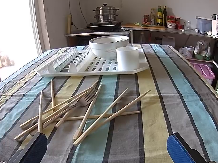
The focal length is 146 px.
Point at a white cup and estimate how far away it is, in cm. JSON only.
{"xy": [127, 58], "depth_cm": 40.6}
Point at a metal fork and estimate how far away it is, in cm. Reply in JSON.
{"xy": [81, 103], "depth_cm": 30.9}
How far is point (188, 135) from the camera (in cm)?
21.1
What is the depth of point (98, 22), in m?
1.46
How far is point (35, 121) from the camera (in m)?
0.27
